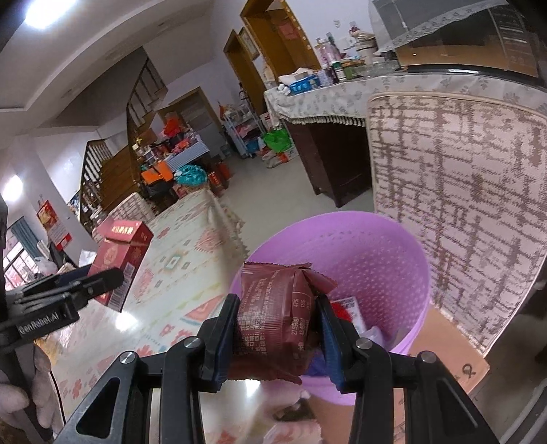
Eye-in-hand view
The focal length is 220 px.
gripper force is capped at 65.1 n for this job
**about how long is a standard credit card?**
a standard credit card is about 8.6 cm long.

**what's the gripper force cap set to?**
65.1 n

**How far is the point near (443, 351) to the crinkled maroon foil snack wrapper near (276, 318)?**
38.6 centimeters

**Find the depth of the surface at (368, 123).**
41.8 centimeters

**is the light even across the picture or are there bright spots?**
it's uneven, with bright glare on the tabletop and a glowing light up in the top left.

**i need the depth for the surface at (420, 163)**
32.9 centimeters

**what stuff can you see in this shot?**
there's a purple tub, a shiny dark red packet, a red box, black gripper fingers, a patterned tablecloth and a staircase railing.

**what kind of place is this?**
a room inside a home

